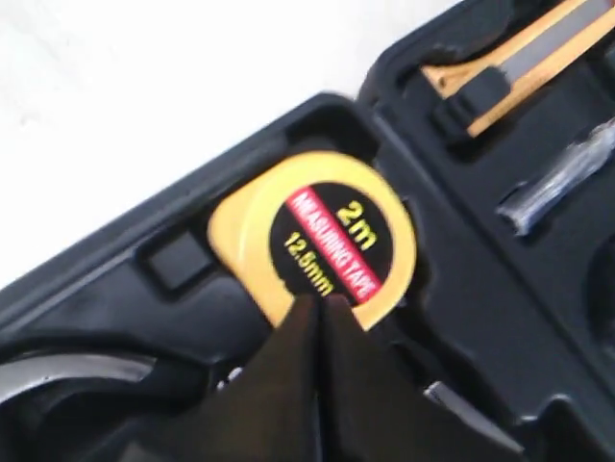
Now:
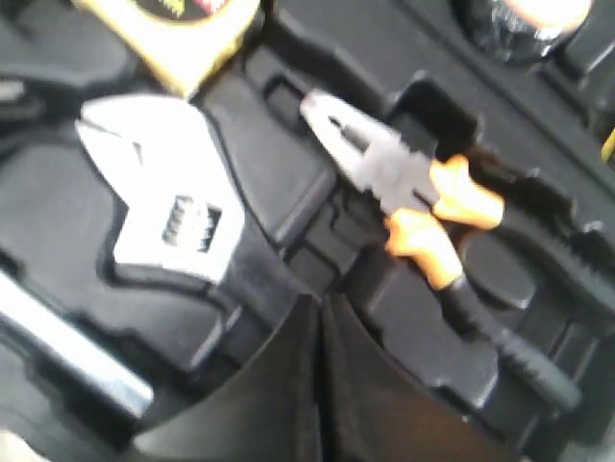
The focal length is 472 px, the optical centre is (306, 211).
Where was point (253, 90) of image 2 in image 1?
[400, 325]
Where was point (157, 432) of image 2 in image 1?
on the gripper
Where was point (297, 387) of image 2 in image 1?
on the gripper
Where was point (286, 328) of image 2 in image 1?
on the gripper
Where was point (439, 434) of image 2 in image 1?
on the gripper
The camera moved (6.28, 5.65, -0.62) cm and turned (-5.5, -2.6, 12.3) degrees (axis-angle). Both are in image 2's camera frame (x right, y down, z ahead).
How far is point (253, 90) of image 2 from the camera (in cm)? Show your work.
Same point in image 1: (400, 325)
Lens distortion: small
With the camera's turn undone = (400, 325) rotated by (5.5, 2.6, -12.3) degrees = (438, 255)
Shift in x = 438 - 253 = 185 px
Pixels from centre = 438 - 306 = 132 px
Depth = (focal length · move right - pixels from centre · move ahead) / shift = (472 · 6.28 - 132 · (-0.62)) / 185 = (2964.16 - (-81.84)) / 185 = 3046 / 185 = 16.5 cm
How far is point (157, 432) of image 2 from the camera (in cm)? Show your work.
Same point in image 1: it moves with the camera, so can't triangulate
Depth ≈ 5.8 cm
